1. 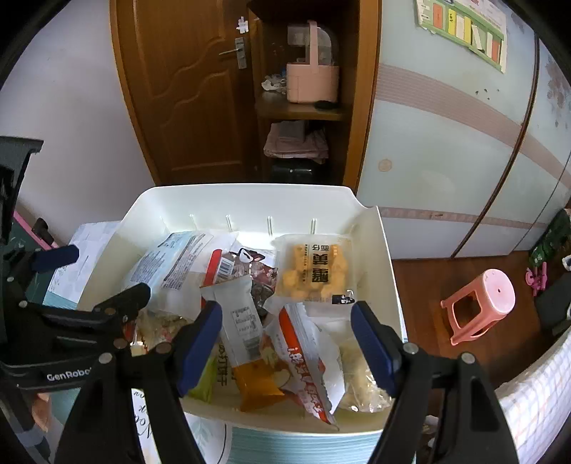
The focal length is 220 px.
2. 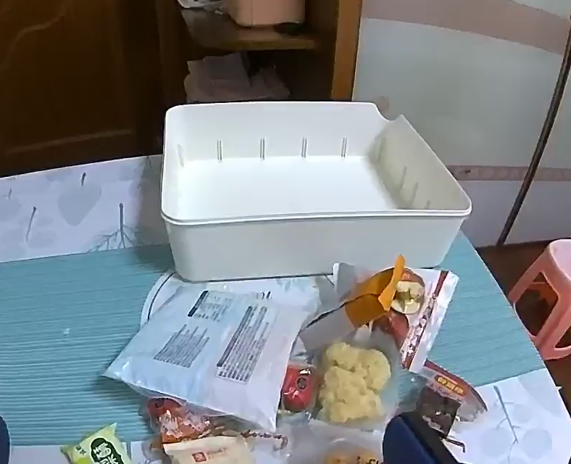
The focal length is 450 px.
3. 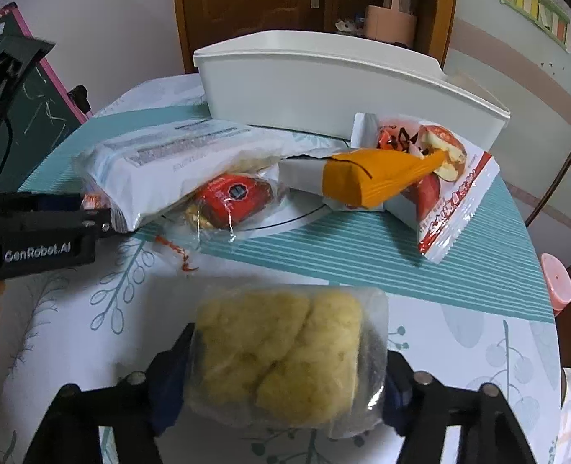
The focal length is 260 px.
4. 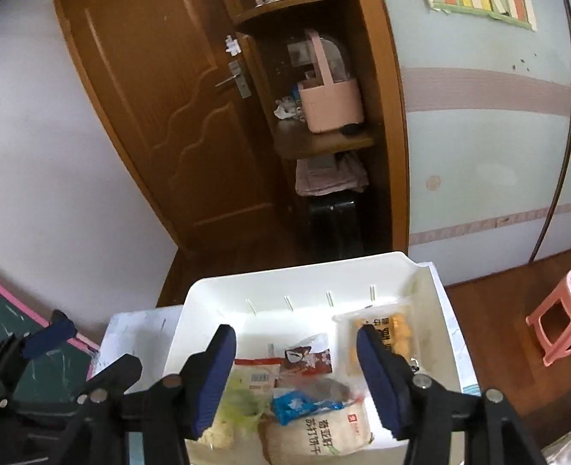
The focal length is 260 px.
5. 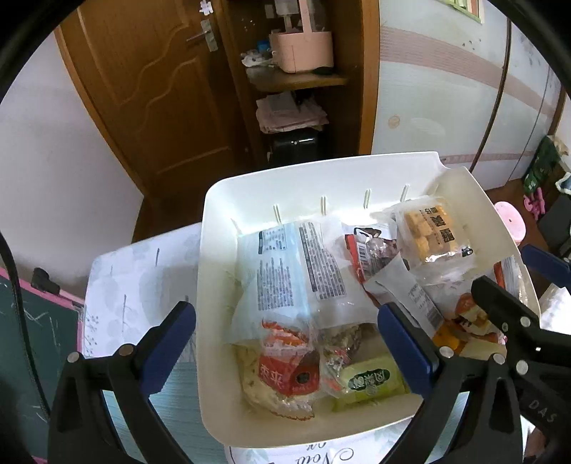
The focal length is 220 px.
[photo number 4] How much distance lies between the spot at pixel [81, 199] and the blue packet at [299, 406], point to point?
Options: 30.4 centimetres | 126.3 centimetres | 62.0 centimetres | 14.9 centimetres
126.3 centimetres
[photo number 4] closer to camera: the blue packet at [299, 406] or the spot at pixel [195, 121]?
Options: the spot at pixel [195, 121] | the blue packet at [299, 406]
the blue packet at [299, 406]
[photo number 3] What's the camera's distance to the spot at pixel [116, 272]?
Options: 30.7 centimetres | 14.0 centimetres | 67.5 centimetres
14.0 centimetres
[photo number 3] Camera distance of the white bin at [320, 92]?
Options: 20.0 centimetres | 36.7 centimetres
20.0 centimetres
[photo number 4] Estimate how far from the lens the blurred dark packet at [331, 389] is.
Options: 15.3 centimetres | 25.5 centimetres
25.5 centimetres
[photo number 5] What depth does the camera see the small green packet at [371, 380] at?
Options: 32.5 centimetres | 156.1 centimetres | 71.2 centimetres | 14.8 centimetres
14.8 centimetres
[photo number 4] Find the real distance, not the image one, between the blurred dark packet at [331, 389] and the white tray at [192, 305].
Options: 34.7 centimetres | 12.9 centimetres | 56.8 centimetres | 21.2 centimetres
21.2 centimetres
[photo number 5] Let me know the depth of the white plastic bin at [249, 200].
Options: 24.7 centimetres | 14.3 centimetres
24.7 centimetres
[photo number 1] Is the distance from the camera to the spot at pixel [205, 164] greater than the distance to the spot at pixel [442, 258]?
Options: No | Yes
Yes
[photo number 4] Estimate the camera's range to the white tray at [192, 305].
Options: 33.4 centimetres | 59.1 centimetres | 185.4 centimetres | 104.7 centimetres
33.4 centimetres
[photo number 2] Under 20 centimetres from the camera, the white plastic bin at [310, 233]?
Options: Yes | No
No
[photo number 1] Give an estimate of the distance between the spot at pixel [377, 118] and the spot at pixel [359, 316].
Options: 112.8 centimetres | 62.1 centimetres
62.1 centimetres
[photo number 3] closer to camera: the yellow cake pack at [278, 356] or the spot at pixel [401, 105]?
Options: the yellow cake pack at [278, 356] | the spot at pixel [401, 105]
the yellow cake pack at [278, 356]
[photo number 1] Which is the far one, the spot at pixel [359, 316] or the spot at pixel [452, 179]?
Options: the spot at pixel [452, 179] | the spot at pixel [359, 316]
the spot at pixel [452, 179]
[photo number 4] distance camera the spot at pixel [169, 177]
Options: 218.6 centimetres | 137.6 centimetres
137.6 centimetres
